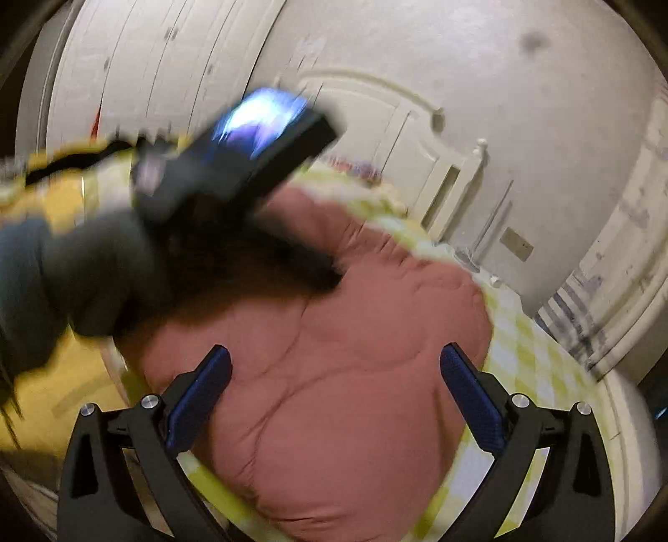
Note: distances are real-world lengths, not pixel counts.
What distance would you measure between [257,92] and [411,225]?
109.6cm

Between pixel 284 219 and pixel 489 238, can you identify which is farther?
pixel 489 238

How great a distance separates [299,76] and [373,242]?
5.642ft

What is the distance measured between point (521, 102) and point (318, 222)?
1.281 meters

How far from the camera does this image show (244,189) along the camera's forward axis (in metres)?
0.127

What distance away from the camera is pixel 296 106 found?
0.446 ft

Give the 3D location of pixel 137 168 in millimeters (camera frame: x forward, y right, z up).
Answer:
(103, -111, 61)

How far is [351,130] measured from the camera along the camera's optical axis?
1.287m

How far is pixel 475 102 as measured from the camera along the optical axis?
89.7 centimetres

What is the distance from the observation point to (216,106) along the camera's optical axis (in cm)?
161.3

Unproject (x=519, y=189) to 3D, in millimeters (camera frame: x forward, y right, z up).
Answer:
(925, 856, 413)

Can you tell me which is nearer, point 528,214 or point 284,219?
point 284,219

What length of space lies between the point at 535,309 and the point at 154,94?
2.746 meters

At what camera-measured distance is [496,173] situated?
0.969 m

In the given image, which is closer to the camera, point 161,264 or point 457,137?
point 161,264

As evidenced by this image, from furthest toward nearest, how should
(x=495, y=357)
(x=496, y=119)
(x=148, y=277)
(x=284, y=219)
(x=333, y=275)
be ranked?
(x=496, y=119)
(x=495, y=357)
(x=284, y=219)
(x=333, y=275)
(x=148, y=277)

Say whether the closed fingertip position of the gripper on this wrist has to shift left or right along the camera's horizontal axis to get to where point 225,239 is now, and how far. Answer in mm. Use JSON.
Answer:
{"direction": "left", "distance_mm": 64}

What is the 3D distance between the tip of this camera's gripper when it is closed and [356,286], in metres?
0.080

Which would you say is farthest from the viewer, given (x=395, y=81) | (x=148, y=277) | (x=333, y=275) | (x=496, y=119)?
(x=395, y=81)

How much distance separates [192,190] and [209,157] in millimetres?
31

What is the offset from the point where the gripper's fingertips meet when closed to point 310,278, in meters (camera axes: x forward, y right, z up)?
(0.052, -0.019, 0.036)

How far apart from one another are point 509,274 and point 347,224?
3.785 ft

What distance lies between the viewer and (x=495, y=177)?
977 mm

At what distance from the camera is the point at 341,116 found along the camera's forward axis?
1.288m

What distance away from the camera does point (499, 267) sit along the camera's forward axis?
108.6 centimetres

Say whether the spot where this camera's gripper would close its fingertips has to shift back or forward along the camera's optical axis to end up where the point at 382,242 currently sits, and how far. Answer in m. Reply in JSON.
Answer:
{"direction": "forward", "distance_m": 0.157}

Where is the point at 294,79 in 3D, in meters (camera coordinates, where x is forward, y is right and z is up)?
(1.413, -0.286, 1.409)
